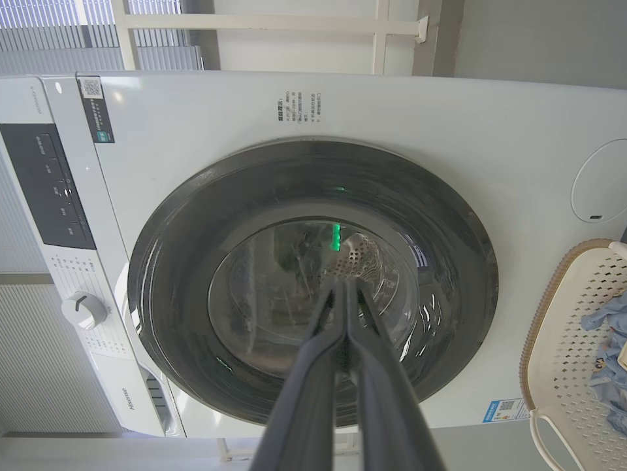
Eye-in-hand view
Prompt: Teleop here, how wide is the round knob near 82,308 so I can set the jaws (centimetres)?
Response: 5.0

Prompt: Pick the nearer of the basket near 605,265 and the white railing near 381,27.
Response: basket

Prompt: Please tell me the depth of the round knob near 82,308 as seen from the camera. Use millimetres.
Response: 416

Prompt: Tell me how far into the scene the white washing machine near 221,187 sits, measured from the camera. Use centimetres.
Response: 32.2

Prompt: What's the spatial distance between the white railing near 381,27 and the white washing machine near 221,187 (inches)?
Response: 35.1

